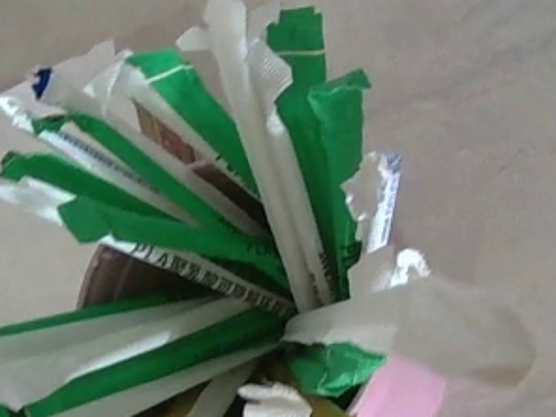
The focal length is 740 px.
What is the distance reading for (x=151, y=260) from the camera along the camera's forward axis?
0.783 feet

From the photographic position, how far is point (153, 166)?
0.231 metres

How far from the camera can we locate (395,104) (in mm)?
402

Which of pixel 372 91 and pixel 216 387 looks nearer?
pixel 216 387

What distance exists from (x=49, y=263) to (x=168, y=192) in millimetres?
187

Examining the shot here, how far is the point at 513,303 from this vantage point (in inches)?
13.81

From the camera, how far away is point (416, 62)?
406mm

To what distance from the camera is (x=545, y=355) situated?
0.338 metres

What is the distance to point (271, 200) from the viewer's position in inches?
8.88

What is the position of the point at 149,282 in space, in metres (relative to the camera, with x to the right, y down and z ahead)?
(-0.044, 0.026, 0.260)

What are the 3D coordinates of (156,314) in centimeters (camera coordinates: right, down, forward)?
(-3.9, 3.5, 24.8)

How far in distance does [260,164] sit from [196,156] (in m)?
0.039

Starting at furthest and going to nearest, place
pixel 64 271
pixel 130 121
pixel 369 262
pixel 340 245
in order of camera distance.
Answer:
pixel 64 271, pixel 130 121, pixel 340 245, pixel 369 262

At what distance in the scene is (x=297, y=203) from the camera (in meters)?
0.219

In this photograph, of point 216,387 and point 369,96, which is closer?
point 216,387

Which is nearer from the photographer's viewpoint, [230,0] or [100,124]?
[230,0]

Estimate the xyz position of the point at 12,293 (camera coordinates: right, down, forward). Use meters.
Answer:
(-0.137, 0.045, 0.403)

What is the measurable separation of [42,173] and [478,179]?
0.233m

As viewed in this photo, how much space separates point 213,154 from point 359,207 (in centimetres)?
6.0

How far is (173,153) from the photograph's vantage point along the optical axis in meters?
0.251

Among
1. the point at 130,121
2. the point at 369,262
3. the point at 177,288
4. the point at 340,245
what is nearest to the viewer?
the point at 369,262

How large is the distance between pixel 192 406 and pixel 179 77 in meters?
0.104

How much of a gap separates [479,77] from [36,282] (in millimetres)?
257
